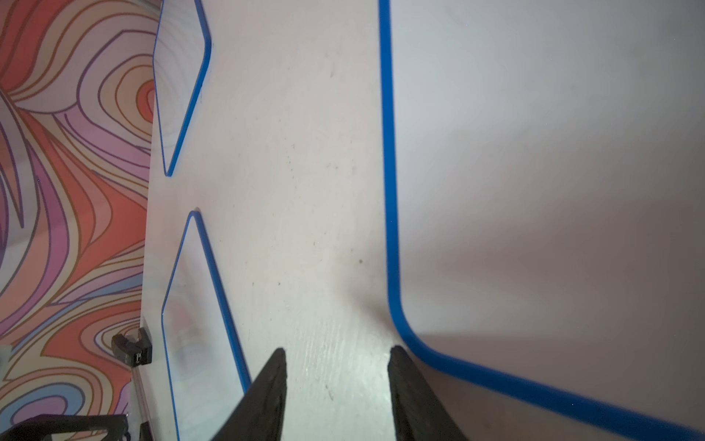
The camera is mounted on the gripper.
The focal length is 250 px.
(1) If the hand keeps moving straight where it points, how far until the fingertips are level with the whiteboard @ (x=544, y=103)?
Solution: approx. 1.7cm
(2) Looking at the wrist camera feed, what's the up/down separation between the whiteboard @ (x=544, y=103) and the gripper's pointing line?
Solution: 8.4cm up
(3) Estimate how far the whiteboard @ (x=544, y=103) sits to the left or right of the gripper tips.
Solution: 5.9cm to the right
